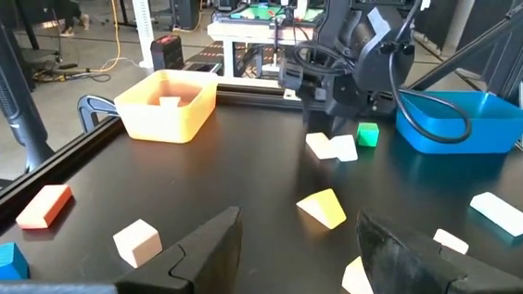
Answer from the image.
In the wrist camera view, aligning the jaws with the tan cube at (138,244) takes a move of 14.1 centimetres to the left and 10.8 centimetres down.
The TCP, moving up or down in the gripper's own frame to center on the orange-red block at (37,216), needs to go 10.5 centimetres down.
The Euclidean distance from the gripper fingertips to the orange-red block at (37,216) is 35.1 centimetres.
